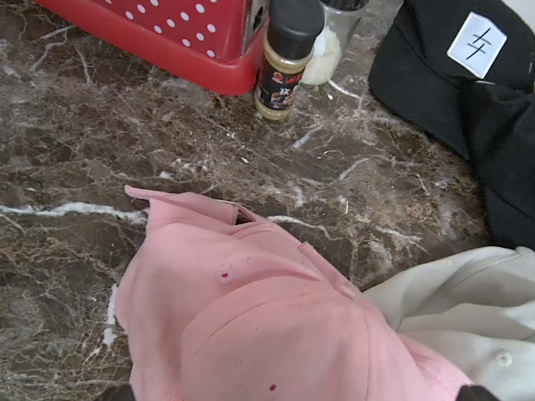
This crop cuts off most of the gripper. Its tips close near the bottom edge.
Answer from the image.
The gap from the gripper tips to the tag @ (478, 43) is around 39.5 centimeters.
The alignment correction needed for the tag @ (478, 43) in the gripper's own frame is 19.8 centimeters right and 7.8 centimeters up.
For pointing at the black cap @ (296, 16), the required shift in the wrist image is up.
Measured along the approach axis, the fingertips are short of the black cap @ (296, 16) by 20.1 centimeters.
